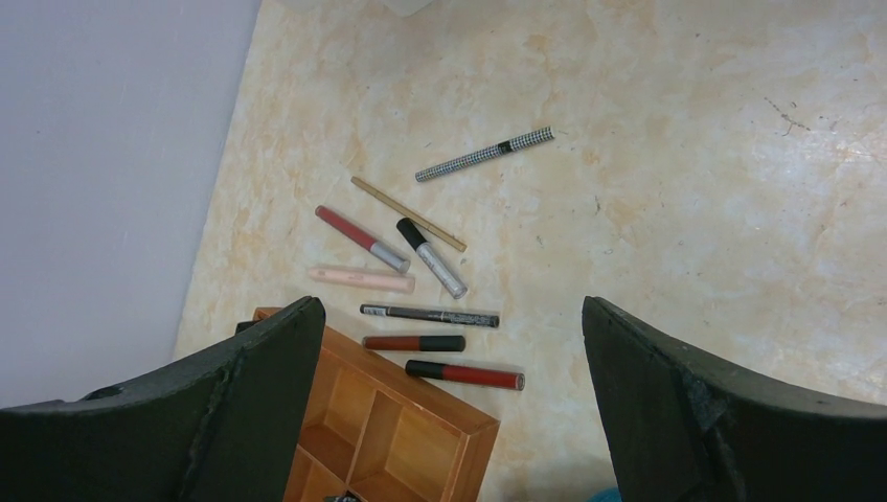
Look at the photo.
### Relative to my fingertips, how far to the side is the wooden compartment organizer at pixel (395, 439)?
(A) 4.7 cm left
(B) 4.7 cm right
A

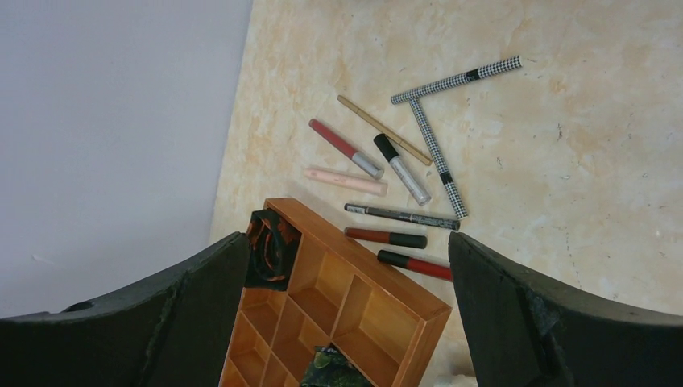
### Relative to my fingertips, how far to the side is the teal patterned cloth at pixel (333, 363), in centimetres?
1.4 cm left

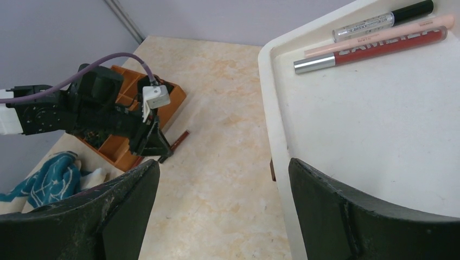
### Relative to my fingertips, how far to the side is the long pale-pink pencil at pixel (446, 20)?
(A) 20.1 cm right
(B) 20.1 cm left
A

